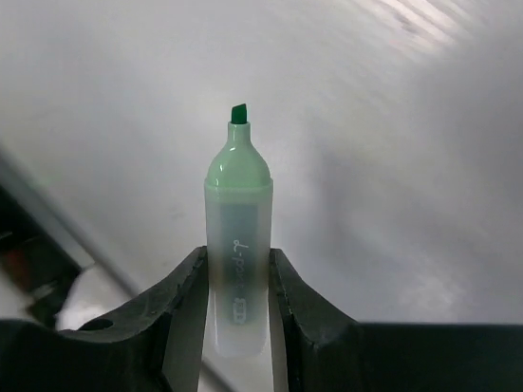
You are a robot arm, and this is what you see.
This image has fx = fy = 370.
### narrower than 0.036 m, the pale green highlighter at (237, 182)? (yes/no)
yes

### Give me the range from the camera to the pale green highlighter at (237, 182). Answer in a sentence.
From where the picture was taken, the pale green highlighter at (237, 182) is about 12.6 cm away.

